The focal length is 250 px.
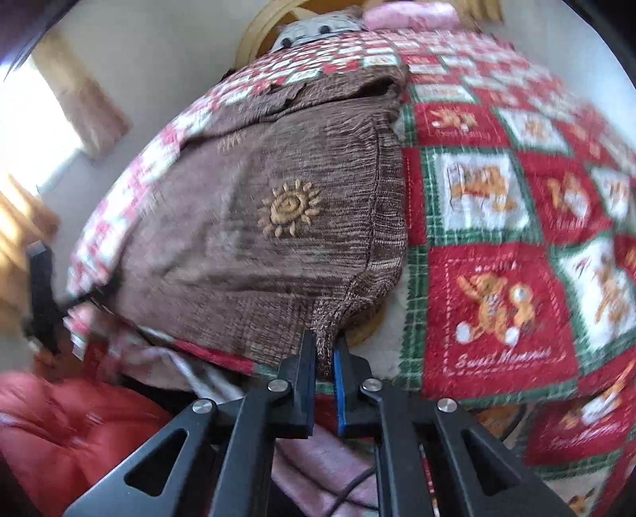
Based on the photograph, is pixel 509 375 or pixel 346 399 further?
pixel 509 375

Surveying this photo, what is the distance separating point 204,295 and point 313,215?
113 mm

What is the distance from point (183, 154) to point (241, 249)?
1.140 feet

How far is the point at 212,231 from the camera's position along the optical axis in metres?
0.220

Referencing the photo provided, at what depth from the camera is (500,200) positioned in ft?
0.466

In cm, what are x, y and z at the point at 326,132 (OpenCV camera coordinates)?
(0.7, -15.1, 22.9)

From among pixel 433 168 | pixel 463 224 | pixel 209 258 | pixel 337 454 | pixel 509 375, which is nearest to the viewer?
pixel 509 375

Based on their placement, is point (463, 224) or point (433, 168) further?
point (433, 168)

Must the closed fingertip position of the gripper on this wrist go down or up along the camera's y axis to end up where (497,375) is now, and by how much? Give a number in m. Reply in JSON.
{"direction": "down", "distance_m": 0.019}

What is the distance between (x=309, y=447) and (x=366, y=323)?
3.57 inches

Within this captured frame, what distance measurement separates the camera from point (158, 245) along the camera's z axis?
9.99 inches

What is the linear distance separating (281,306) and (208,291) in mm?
75

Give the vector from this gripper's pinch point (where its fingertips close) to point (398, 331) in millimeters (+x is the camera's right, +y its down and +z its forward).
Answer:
(43, -3, 2)

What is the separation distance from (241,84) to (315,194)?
0.867 m

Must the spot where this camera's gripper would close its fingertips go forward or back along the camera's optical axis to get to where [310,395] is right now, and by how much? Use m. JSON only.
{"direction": "back", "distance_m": 0.052}

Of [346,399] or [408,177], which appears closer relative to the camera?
[346,399]

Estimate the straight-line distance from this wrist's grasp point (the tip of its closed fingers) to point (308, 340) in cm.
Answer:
2.3

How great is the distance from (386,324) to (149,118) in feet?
6.880

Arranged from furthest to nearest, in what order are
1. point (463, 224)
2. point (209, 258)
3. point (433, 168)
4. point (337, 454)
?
point (209, 258)
point (433, 168)
point (463, 224)
point (337, 454)

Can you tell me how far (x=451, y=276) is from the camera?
135mm

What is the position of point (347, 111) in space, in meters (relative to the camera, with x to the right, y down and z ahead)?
(0.031, -0.191, 0.240)

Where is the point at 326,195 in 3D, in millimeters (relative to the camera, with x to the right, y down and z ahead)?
(5, -63, 189)

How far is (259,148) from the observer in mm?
268

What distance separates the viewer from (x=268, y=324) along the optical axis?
6.22 inches

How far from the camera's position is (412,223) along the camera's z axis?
0.525ft

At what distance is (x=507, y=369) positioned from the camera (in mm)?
97

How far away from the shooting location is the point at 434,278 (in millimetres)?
139
